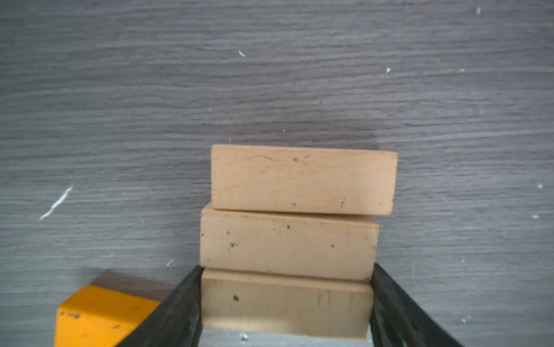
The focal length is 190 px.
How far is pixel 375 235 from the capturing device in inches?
3.15

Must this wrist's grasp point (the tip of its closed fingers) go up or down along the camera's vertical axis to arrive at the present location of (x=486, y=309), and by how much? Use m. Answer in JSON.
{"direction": "down", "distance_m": 0.020}

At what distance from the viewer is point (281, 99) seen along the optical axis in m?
0.088

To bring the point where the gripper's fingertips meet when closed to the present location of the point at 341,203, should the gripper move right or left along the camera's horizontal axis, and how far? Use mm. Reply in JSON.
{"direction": "right", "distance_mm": 25}

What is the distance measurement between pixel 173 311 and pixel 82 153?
0.265ft

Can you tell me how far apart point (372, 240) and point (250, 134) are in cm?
6.8

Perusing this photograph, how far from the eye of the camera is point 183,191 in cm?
9.3

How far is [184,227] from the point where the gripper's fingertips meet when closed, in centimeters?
5.3

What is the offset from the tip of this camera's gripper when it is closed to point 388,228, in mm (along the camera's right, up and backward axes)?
(53, 22, -2)

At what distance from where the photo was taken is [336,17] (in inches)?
3.34

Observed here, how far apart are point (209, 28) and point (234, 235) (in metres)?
0.084

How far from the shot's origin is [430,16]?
0.279ft

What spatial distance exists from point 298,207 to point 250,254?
0.088 feet

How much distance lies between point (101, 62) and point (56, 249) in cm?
8.9

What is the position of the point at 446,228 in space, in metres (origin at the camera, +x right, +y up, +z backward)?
(0.081, -0.029, -0.096)

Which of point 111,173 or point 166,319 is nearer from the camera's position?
point 166,319

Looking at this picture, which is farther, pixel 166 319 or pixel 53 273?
pixel 53 273

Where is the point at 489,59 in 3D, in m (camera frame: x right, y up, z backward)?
(0.093, 0.045, -0.087)

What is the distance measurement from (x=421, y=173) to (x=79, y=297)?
171 millimetres

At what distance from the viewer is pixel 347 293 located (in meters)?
0.079

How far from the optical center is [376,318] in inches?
3.11

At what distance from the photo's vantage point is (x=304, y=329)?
0.265 feet

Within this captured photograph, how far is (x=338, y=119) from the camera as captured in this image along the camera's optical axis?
9.0cm

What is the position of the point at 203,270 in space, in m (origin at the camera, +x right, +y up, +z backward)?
(-0.034, -0.042, -0.082)
